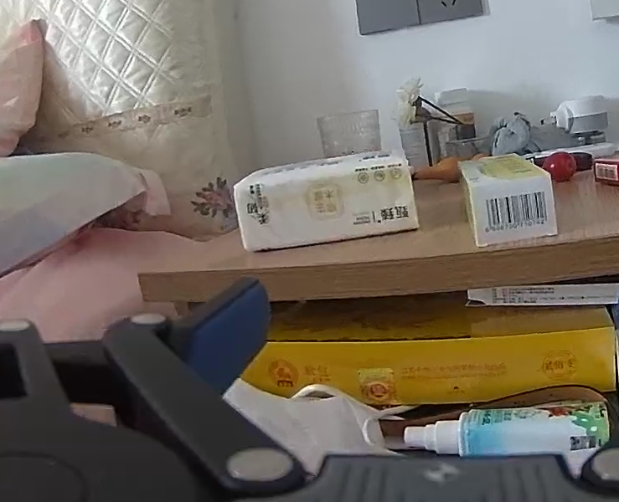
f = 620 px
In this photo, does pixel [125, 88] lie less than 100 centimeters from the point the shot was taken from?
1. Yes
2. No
1
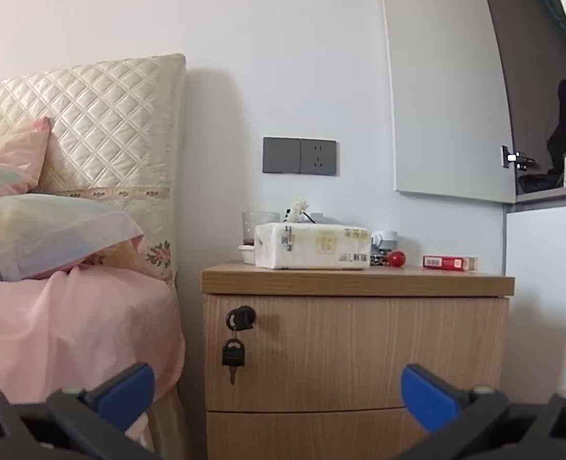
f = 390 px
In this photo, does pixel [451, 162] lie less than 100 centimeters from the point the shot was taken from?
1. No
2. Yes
2
